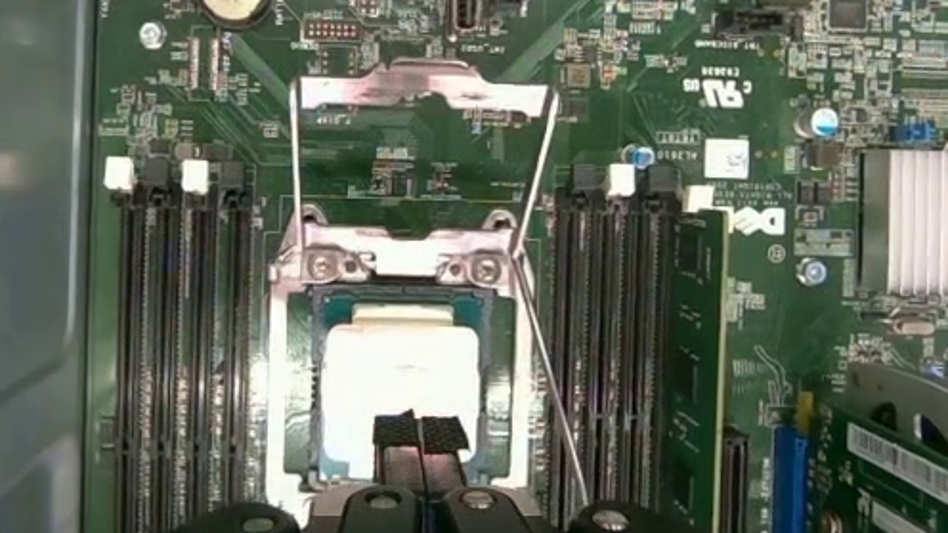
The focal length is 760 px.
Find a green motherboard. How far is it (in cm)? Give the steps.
Pixel: (400, 71)
Endpoints: (93, 224), (859, 240)
Size in the image = √((859 − 93)² + (240 − 224)²) = 766 px
True size ≈ 22.7 cm
Depth = focal length × true size / size in the image = 760 × 22.7 / 766 = 22.5 cm
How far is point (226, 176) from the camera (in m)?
0.20
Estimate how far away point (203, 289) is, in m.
0.22
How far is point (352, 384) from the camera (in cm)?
21.3
